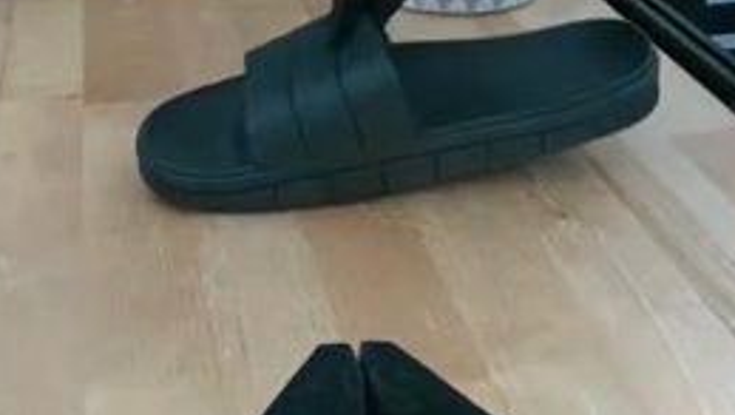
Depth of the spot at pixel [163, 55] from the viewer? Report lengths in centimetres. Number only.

54.3

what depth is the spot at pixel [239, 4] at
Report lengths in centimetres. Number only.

61.0

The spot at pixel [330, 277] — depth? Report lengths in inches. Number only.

14.8

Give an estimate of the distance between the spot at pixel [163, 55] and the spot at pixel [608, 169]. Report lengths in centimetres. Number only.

26.3

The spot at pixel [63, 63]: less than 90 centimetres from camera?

yes

